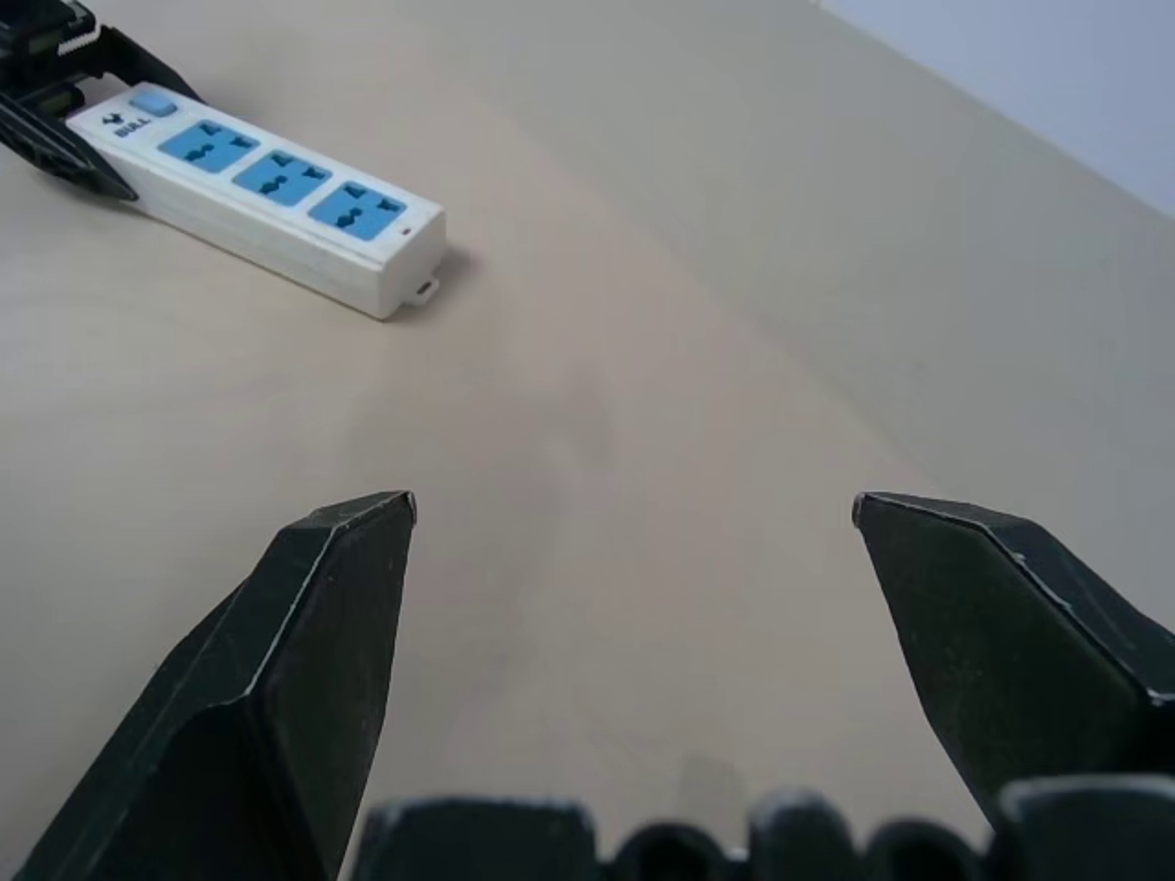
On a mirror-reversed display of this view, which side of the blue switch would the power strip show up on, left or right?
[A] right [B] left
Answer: [B] left
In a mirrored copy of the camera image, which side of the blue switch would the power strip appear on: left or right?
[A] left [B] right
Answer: [A] left
